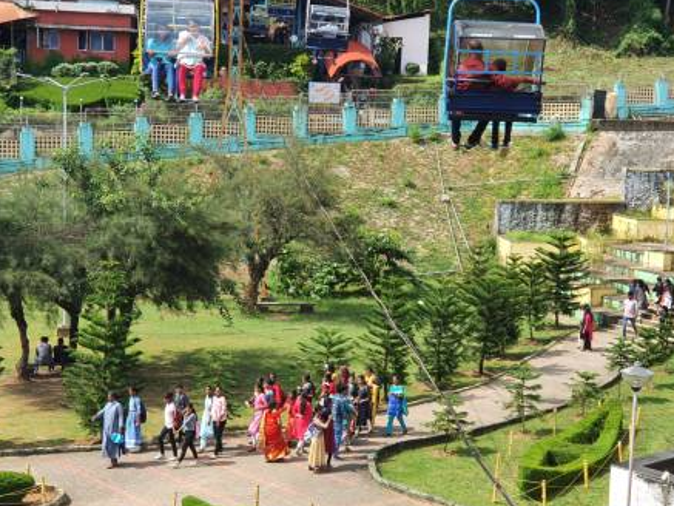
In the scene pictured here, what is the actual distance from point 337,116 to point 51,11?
16513mm

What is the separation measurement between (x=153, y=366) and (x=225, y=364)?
6.75ft

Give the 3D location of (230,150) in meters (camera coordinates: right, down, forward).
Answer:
(-3.54, -3.42, 45.63)

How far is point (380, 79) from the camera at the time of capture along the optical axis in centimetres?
5802

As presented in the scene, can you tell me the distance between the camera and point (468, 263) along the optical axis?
1604 inches

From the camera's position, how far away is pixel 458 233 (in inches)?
1707

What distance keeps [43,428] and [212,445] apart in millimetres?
3537

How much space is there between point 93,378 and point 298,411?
4033 millimetres

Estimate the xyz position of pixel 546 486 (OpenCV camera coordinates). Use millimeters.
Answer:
(3232, 3602, 20939)

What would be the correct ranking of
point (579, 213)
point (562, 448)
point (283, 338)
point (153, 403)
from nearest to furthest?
point (562, 448) → point (153, 403) → point (283, 338) → point (579, 213)

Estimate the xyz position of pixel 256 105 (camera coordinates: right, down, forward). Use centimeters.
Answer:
(-280, -515, 4789)

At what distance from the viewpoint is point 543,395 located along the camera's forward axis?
1072 inches

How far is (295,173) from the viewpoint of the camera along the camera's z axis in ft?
119

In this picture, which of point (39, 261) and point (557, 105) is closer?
point (39, 261)

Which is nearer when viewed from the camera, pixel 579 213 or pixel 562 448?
pixel 562 448

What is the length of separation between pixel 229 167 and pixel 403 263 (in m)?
7.14

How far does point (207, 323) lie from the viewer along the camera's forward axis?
35420 mm

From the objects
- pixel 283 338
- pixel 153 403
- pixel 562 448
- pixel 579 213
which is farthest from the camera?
pixel 579 213

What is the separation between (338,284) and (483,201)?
27.5 ft

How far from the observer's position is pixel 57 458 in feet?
74.6

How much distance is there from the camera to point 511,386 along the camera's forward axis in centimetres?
2543

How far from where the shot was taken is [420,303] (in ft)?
109

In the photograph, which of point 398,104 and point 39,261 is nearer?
point 39,261
